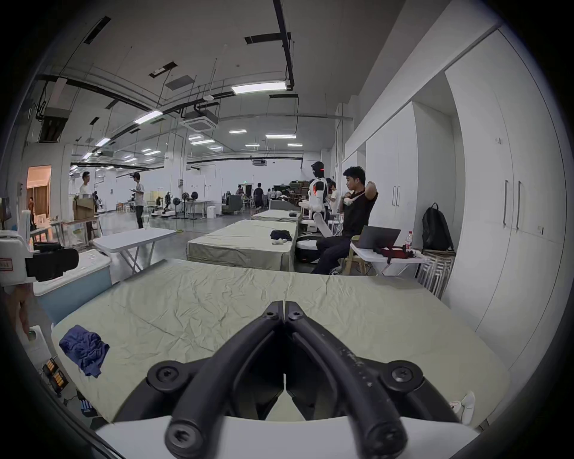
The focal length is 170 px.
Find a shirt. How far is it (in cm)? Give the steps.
Pixel: (357, 212)
Opposite edges: (343, 208), (369, 217)
Size in the image = √((369 − 343)² + (217 − 208)²) = 28 px
True size ≈ 28.4 cm
Depth = focal length × true size / size in the image = 170 × 28.4 / 28 = 172.4 cm
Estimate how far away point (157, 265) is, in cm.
99.5
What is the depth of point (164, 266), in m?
1.013
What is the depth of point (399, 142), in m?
1.720
